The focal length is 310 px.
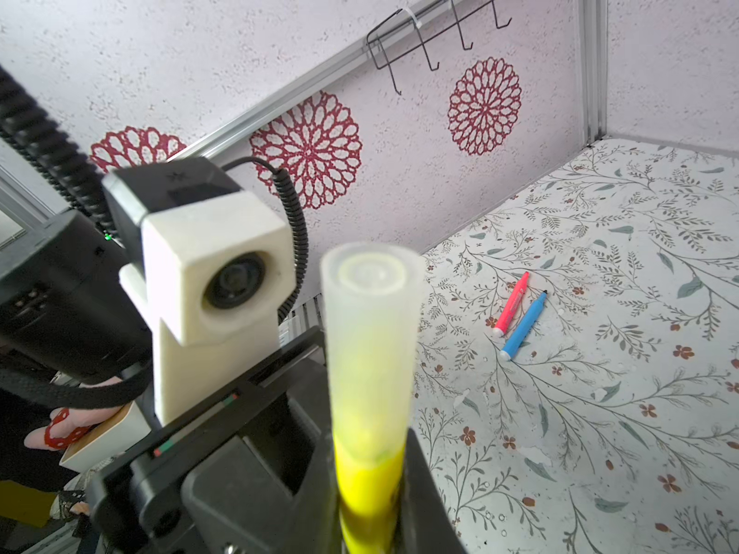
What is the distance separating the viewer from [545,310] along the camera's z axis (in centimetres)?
44.6

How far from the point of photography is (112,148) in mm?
497

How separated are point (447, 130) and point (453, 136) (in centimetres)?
2.1

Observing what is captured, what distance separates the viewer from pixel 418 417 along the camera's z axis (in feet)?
1.38

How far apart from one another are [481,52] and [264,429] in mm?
696

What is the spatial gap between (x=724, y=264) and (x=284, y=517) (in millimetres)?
552

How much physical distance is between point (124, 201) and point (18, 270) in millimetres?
81

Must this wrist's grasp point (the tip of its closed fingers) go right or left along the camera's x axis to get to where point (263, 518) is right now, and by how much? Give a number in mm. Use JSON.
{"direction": "left", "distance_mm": 29}

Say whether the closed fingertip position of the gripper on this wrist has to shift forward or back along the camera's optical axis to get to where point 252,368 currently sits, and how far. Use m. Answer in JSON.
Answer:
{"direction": "forward", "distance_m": 0.037}

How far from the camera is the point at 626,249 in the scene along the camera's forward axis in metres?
0.45

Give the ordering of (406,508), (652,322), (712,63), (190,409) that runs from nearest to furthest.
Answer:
(406,508)
(190,409)
(652,322)
(712,63)

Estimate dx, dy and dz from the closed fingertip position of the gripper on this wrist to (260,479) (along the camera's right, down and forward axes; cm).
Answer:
(-3.2, 1.0, 0.0)

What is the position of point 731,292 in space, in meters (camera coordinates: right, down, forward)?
(0.418, 0.016, 0.356)

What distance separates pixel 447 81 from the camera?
1.929 ft

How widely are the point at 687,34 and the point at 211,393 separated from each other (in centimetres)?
79.3

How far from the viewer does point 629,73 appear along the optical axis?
59.4 centimetres

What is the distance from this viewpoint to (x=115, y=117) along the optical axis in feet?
1.57

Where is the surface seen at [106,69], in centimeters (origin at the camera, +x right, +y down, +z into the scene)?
(-38.8, -28.8, 44.9)

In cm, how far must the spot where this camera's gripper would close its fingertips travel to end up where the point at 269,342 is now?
6.0

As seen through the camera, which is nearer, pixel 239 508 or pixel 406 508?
pixel 406 508

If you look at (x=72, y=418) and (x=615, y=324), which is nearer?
(x=615, y=324)

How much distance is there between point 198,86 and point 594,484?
705mm

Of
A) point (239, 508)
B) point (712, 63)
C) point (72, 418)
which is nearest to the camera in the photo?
point (239, 508)

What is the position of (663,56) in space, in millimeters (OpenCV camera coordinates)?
(514, -362, 531)

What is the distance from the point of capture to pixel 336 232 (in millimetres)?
675

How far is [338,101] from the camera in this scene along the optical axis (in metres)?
0.55

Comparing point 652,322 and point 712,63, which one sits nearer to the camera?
point 652,322
